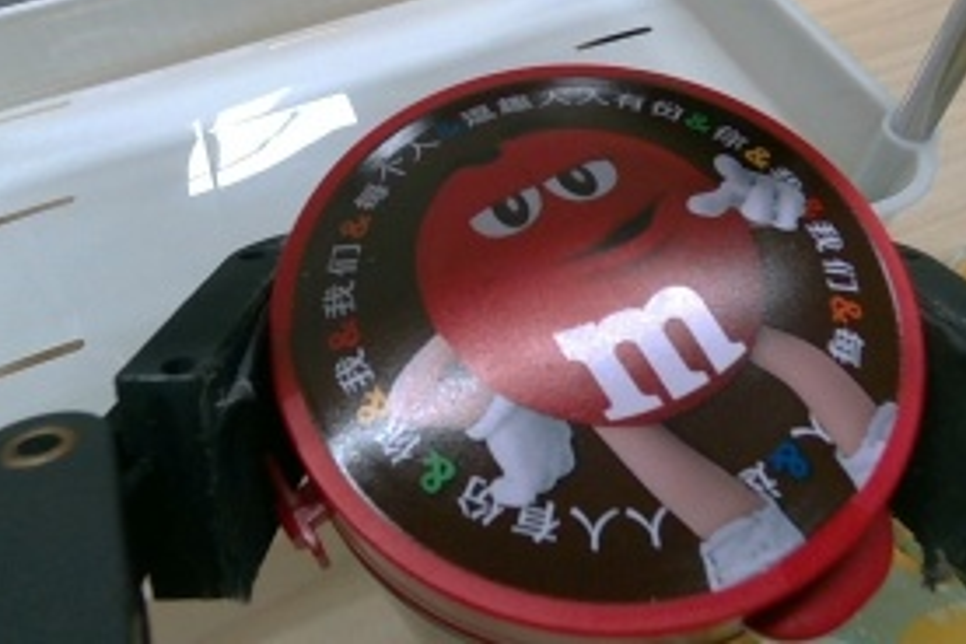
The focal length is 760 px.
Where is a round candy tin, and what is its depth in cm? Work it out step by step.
Position in the image: (596, 323)
Edges: (274, 353), (918, 353)
Size in pixels = 918 - 274 = 644 px
Actual size ~ 6.4 cm
Distance from the camera = focal length * actual size / size in pixels = 760 * 6.4 / 644 = 7.6 cm
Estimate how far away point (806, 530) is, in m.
0.065
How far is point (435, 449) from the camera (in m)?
0.070
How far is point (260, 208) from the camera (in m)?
0.268
